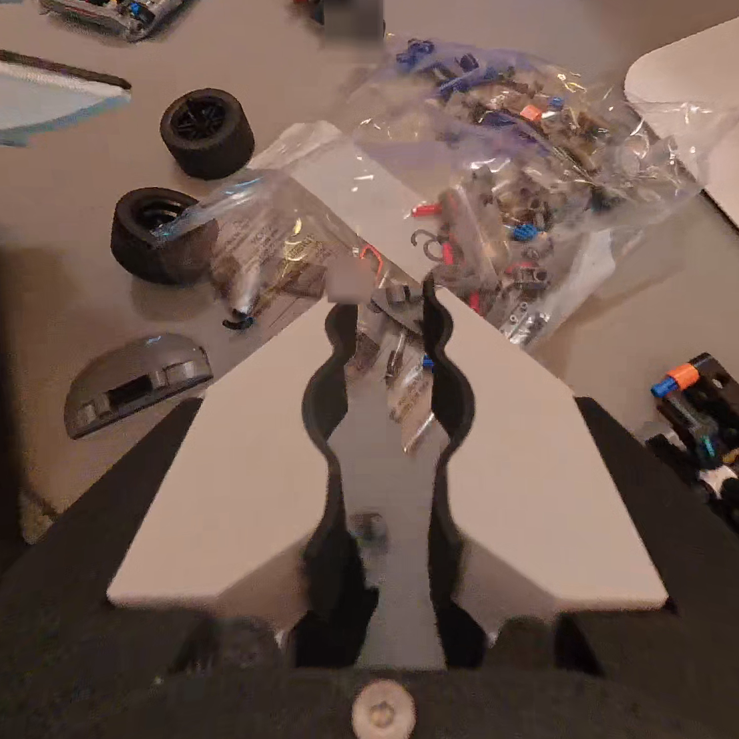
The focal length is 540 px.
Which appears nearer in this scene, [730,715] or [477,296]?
[730,715]

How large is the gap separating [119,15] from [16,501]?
289mm

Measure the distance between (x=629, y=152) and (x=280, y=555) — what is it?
22.7cm

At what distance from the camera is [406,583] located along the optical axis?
20.0 centimetres

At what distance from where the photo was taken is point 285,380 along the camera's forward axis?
9.8 centimetres

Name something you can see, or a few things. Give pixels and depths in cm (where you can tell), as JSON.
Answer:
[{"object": "clear bags", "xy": [513, 153]}, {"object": "grey curved panel", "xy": [135, 382], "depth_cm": 23.4}]

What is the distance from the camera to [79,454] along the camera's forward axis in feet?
0.780

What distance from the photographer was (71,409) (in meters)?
0.239

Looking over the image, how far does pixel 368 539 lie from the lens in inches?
8.12

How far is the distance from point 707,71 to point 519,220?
13.7 cm

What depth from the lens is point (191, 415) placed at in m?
0.091

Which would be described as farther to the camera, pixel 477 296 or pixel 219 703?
pixel 477 296

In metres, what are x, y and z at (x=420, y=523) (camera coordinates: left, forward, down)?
(-0.020, 0.207, 0.058)

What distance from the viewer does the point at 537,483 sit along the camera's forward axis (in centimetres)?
7.8

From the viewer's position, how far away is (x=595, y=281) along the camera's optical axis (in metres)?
0.214

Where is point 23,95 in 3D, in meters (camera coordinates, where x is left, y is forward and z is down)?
(0.079, 0.125, -0.064)

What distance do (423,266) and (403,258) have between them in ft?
0.033
